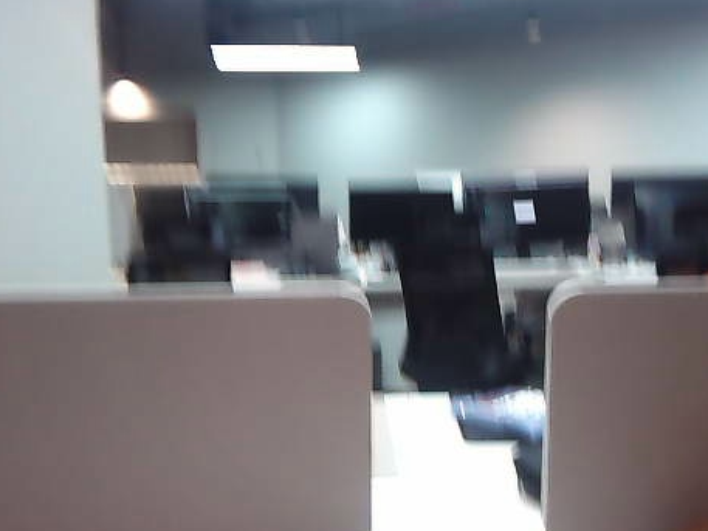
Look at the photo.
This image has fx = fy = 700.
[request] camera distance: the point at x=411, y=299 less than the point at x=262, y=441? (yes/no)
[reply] no
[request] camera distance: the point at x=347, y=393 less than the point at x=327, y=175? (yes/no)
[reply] yes
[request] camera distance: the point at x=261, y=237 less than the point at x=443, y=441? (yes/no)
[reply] no
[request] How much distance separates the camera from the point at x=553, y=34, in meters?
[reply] 5.07
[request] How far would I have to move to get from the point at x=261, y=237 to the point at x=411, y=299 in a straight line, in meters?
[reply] 1.71
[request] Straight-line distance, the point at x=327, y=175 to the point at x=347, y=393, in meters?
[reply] 4.92
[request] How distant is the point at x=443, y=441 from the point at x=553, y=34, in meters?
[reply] 4.48
